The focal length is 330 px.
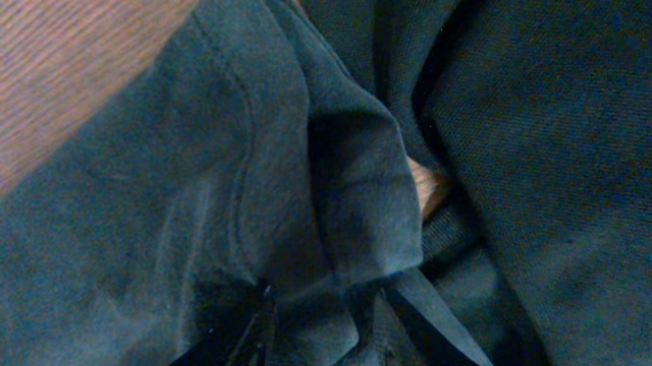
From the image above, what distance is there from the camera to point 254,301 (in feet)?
0.263

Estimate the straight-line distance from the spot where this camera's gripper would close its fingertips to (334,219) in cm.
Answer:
2.5

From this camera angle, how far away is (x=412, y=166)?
0.110 metres

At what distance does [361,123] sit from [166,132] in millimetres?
72

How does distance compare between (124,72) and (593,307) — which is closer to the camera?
(593,307)

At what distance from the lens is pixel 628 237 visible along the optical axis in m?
0.087

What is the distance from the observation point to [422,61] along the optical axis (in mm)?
95

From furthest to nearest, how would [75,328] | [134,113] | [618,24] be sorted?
[75,328]
[134,113]
[618,24]

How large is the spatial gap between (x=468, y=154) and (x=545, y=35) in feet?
0.120

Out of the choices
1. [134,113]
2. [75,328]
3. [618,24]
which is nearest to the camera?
[618,24]

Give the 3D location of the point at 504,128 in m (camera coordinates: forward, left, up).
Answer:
(0.091, -0.050, 0.015)

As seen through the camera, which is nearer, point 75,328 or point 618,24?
point 618,24

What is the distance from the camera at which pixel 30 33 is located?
12.7 centimetres

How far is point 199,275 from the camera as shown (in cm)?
12.1

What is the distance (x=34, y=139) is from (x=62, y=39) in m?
0.044

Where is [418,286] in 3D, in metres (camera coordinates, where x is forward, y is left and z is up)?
(0.108, -0.031, -0.034)

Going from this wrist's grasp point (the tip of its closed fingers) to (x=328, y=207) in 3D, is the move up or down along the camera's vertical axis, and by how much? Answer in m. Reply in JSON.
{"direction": "up", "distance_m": 0.027}

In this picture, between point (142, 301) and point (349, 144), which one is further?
point (142, 301)

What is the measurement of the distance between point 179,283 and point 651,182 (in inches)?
5.90

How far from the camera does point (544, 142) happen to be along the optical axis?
0.293ft

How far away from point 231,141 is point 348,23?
0.054 m

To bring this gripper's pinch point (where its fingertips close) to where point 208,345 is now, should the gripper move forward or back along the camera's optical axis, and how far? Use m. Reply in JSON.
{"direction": "back", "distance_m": 0.035}

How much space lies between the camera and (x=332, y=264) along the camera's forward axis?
0.105m

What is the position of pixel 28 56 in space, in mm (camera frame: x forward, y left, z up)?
(129, 116, 49)

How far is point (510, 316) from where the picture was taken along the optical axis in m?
0.105

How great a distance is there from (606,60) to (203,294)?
0.143m

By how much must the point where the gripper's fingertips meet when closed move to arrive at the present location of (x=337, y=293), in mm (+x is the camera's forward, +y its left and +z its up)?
(11, -5, -1)
